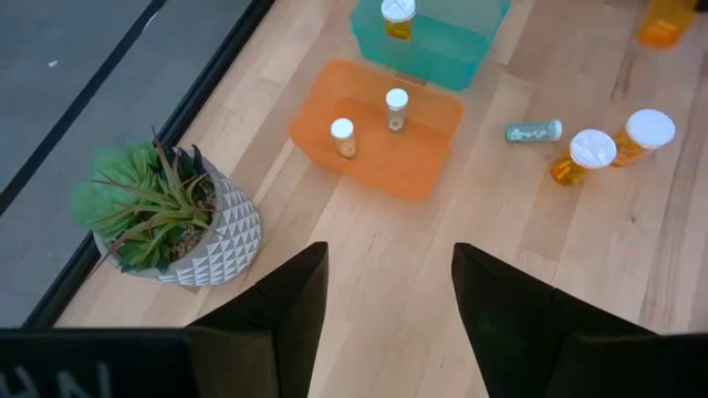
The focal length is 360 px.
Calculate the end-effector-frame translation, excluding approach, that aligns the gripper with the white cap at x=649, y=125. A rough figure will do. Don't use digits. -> Three hundred fourteen millimetres right, one millimetre up.
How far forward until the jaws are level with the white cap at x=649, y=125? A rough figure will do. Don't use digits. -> Three hundred four millimetres.
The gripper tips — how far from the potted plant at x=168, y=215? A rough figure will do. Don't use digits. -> Two hundred sixty-two millimetres.
